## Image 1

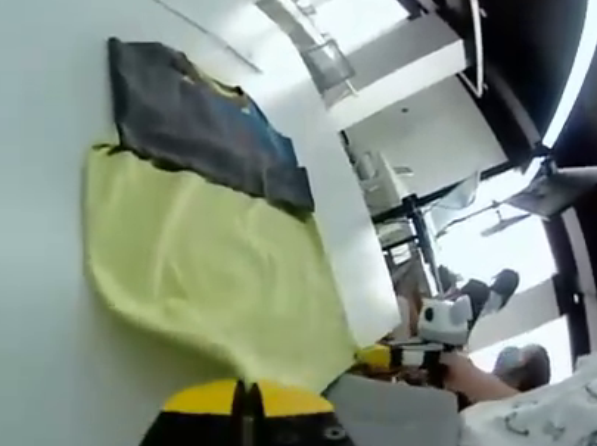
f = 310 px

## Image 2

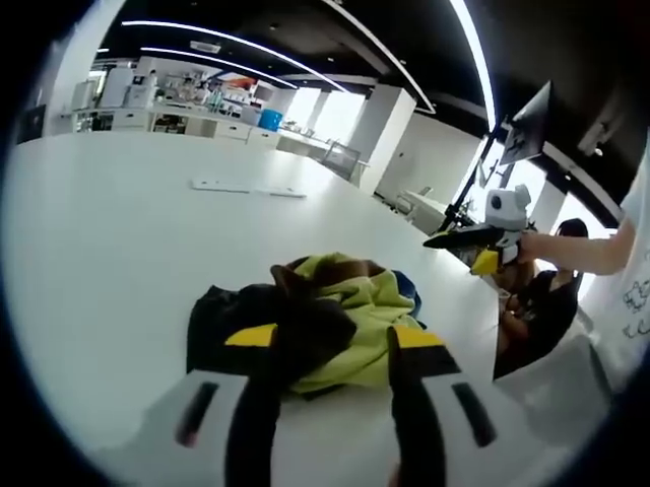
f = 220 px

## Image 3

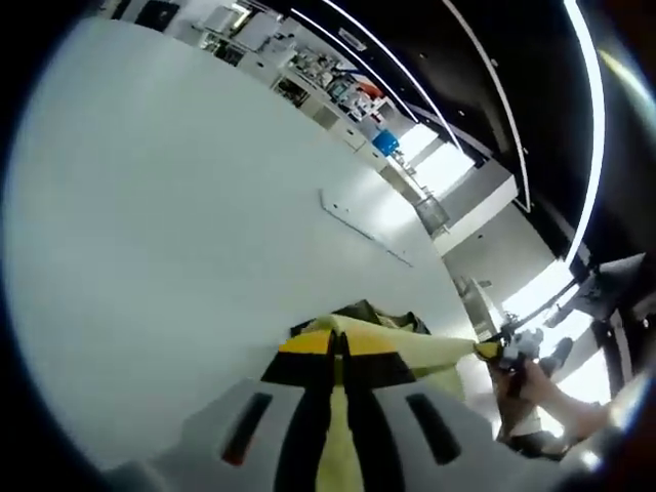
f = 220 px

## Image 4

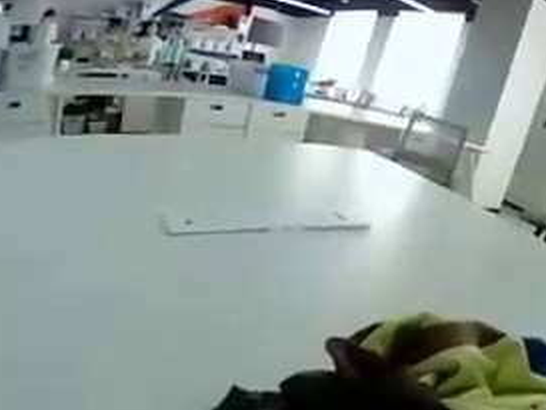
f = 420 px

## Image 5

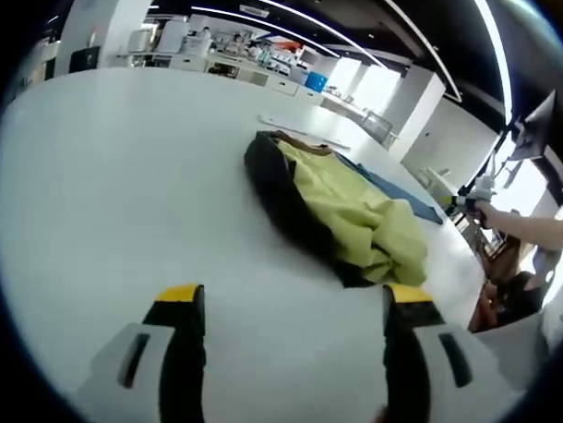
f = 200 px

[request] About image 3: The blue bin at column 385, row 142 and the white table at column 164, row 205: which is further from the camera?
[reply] The blue bin
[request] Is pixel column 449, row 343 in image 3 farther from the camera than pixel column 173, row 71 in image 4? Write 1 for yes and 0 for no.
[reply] 0
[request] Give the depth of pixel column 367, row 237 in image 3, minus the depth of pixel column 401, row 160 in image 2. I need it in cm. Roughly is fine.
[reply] -433cm
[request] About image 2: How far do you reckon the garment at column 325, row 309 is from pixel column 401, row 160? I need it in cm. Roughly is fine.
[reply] 525cm
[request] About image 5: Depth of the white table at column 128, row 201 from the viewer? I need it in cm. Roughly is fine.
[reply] 16cm
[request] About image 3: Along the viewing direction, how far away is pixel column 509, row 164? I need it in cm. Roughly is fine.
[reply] 325cm
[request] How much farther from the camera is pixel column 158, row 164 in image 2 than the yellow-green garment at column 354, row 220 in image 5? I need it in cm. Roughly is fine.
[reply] 16cm
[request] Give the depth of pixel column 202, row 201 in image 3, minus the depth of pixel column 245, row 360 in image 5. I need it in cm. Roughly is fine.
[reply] 7cm
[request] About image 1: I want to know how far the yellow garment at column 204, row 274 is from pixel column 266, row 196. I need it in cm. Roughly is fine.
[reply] 17cm
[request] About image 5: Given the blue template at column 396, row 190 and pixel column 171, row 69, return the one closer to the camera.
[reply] The blue template at column 396, row 190
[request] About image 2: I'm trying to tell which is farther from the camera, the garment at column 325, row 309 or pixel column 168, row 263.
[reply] Pixel column 168, row 263
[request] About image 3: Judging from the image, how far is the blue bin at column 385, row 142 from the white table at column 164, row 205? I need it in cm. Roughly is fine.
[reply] 270cm
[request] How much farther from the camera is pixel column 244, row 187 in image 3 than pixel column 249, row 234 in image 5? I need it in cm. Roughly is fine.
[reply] 5cm
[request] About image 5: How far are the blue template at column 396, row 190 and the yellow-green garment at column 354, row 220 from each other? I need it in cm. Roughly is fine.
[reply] 36cm
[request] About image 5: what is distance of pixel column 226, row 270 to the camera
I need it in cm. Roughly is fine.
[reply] 15cm
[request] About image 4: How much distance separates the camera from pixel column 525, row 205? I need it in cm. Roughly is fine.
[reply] 449cm
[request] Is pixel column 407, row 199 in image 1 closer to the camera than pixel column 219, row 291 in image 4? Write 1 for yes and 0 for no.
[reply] 0
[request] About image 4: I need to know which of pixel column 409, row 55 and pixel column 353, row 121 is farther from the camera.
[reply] Pixel column 409, row 55
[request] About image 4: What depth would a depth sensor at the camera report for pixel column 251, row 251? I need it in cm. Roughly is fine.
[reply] 47cm
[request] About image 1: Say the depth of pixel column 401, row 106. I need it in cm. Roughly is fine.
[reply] 513cm
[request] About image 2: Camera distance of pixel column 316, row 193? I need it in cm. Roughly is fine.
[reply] 62cm
